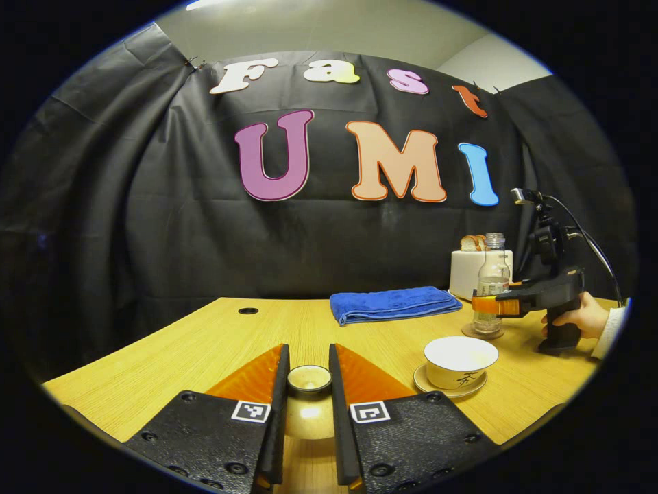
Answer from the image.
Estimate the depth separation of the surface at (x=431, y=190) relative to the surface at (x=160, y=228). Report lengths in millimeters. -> 164
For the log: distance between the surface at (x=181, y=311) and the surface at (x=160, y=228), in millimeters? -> 299
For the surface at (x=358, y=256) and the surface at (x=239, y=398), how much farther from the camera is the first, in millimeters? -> 601
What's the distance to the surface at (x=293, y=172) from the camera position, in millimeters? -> 606
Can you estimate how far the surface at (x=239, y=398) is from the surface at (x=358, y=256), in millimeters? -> 616
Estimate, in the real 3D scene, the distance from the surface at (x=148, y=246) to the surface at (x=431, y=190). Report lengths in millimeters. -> 912
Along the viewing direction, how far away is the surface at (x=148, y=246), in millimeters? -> 474
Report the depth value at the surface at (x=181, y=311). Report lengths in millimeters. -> 543
